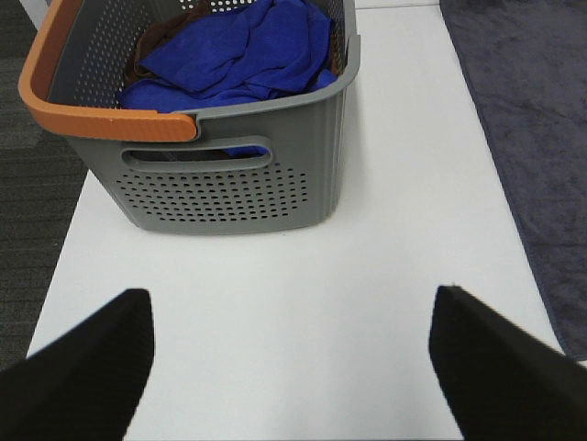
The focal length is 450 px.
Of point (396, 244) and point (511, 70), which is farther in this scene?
point (511, 70)

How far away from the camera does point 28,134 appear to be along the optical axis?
1.66 metres

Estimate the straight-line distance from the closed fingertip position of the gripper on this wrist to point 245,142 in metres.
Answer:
0.23

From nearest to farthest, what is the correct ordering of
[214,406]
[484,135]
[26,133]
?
[214,406] < [484,135] < [26,133]

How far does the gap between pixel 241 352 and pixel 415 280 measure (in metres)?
0.18

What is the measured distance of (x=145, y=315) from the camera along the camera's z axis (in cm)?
11.3

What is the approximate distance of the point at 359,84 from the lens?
1.977 ft

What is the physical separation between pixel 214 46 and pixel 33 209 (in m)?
1.18

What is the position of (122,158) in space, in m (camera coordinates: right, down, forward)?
(-0.136, -0.033, 0.364)

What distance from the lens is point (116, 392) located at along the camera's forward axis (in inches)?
3.84

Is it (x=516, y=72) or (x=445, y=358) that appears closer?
(x=445, y=358)

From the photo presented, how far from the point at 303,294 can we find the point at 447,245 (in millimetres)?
153

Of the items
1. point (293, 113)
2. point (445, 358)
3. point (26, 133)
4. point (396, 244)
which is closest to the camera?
point (445, 358)

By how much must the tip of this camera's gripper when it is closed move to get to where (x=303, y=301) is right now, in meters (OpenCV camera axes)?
(0.011, 0.065, 0.310)

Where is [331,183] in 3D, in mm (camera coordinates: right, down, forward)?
(38, -16, 429)

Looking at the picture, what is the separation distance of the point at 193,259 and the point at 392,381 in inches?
8.78

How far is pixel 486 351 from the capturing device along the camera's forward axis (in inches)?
3.64

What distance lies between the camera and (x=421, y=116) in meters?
0.56

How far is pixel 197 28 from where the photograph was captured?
1.889ft

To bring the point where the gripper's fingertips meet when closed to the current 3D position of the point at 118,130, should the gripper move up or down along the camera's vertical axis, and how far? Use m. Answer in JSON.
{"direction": "up", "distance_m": 0.081}

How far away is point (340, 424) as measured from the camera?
368mm

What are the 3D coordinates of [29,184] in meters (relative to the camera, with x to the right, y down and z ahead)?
(-0.874, -0.054, 1.524)

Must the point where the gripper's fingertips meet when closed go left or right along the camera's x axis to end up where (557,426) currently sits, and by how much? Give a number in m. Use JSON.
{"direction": "right", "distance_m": 0.040}

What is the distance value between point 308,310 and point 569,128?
37.8 centimetres

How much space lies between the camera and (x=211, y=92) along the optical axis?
0.53m

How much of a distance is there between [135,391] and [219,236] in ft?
1.23

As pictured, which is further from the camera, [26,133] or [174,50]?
[26,133]
